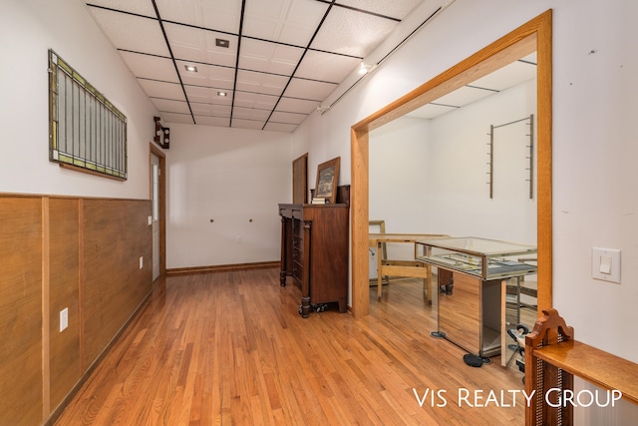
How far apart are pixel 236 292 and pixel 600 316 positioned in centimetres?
363

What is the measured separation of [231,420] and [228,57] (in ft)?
9.65

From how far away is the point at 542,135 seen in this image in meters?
1.26

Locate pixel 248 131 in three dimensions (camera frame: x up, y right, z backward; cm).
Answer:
(154, -133, -535)

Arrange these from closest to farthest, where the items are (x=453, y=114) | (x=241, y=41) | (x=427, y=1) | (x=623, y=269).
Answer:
(x=623, y=269), (x=427, y=1), (x=241, y=41), (x=453, y=114)

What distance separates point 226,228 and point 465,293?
4.09 meters

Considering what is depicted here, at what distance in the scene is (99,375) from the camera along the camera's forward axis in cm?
199

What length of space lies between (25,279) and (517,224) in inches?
167

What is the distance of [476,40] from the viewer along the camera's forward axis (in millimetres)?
1623

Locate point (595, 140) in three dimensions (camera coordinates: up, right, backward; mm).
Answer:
(278, 1057, -1085)

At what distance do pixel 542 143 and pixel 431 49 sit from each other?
1.11 meters

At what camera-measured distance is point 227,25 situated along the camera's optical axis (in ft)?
7.43

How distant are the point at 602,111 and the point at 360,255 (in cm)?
223

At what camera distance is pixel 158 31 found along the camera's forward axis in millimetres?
2336

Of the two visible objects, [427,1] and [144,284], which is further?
[144,284]

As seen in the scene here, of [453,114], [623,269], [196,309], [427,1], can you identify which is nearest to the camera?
[623,269]

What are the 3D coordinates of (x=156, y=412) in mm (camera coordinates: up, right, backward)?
(-1139, -931, -1621)

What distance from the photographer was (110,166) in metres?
2.46

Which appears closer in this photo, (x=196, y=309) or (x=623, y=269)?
(x=623, y=269)

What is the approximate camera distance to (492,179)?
12.0ft

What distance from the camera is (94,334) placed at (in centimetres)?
207

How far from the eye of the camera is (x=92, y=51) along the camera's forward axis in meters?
2.17

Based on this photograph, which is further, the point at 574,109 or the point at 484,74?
the point at 484,74
